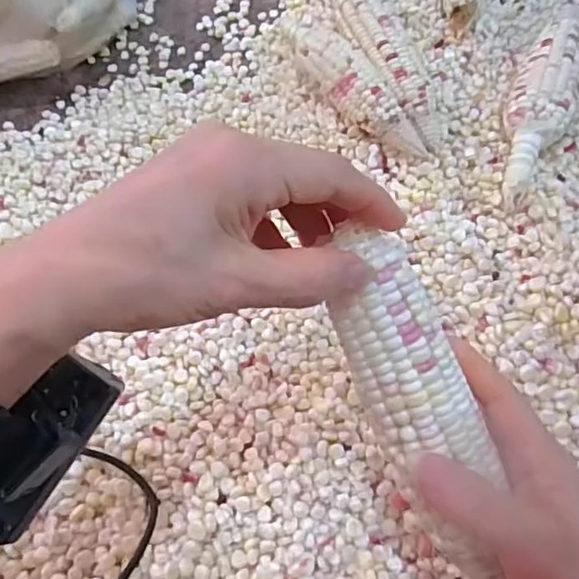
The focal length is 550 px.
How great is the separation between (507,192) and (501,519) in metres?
0.28

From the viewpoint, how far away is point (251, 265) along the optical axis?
0.18 m

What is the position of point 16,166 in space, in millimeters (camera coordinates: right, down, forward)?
(-242, -109, 491)

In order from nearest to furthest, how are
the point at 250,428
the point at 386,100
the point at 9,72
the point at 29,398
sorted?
1. the point at 29,398
2. the point at 250,428
3. the point at 386,100
4. the point at 9,72

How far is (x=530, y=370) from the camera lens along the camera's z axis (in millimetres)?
368

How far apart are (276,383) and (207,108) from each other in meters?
0.27

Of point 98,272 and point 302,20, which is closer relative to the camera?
point 98,272

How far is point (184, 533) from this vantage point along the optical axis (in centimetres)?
34.9

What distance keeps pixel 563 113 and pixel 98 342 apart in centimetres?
39.5

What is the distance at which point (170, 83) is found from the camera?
54.8 centimetres

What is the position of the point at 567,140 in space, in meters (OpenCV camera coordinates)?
(0.235, -0.126, 0.462)

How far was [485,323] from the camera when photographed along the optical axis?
0.39 metres

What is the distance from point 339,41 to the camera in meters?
0.45

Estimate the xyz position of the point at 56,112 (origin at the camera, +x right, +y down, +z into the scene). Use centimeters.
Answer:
(-22.8, -17.4, 54.3)

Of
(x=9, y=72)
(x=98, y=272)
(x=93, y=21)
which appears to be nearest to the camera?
(x=98, y=272)

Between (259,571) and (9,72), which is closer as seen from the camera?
(259,571)

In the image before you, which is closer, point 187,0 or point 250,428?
point 250,428

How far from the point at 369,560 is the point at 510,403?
166 mm

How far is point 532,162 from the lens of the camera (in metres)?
0.43

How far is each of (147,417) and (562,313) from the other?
29.5 cm

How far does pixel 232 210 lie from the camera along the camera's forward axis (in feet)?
0.56

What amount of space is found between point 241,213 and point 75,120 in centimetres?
42.6

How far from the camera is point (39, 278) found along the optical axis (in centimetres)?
16.8
